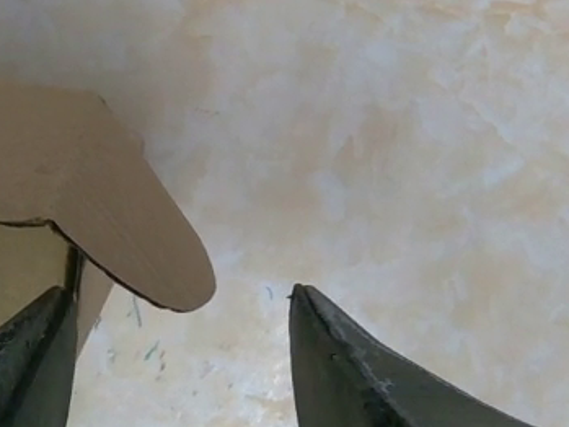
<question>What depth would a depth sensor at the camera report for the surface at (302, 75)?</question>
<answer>Its depth is about 354 millimetres.</answer>
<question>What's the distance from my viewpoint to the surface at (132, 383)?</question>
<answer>The camera is 343 millimetres from the surface at (132, 383).</answer>
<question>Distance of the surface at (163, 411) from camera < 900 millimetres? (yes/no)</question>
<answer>yes</answer>
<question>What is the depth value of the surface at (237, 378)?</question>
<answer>351 millimetres, roughly.</answer>
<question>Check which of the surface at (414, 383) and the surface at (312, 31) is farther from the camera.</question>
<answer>Farther: the surface at (312, 31)</answer>
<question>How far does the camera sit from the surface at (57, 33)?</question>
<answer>Maybe 334 millimetres.</answer>
